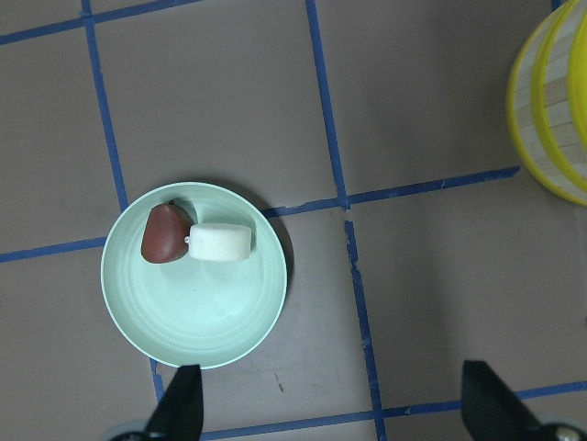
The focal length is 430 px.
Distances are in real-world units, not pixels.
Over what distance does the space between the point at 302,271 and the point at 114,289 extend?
20.8 cm

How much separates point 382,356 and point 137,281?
0.289 metres

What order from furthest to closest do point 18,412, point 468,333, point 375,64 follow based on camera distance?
1. point 18,412
2. point 468,333
3. point 375,64

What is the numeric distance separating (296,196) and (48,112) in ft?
0.946

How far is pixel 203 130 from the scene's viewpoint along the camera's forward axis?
464 mm

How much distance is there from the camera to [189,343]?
48.3cm

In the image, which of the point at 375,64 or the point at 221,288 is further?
the point at 221,288

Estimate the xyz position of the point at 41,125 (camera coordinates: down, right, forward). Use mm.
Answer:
(-104, -286, 472)

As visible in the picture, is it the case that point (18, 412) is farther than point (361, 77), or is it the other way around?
point (18, 412)

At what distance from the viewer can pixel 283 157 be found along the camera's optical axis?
18.17 inches

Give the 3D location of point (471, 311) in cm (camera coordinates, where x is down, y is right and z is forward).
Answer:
(10.2, 18.8, 47.1)

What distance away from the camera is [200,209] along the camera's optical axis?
0.470m

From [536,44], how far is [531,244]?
0.658 ft

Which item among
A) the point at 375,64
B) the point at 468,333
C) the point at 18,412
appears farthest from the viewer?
the point at 18,412

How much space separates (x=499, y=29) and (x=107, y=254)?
0.468 m

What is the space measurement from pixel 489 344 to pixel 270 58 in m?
0.392

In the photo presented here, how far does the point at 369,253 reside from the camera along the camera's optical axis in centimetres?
47.0

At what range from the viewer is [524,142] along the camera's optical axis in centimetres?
42.2

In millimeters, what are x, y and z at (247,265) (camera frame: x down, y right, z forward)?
(50, -59, 473)

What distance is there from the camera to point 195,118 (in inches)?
18.21

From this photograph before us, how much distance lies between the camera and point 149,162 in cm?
47.1

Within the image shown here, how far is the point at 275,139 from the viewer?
0.460 metres
